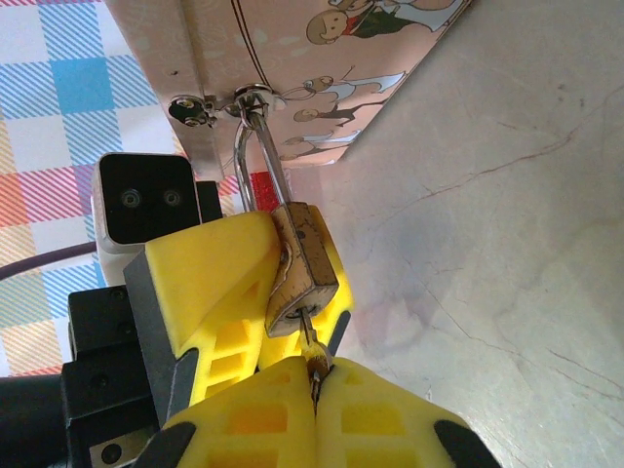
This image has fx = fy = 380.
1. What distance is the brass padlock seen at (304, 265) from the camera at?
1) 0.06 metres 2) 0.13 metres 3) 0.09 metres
3)
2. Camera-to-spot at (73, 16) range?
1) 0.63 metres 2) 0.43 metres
1)
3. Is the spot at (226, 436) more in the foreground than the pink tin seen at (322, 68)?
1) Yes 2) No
1)
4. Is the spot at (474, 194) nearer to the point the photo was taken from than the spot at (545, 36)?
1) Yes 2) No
2)
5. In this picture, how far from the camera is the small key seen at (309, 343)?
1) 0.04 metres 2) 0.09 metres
2)
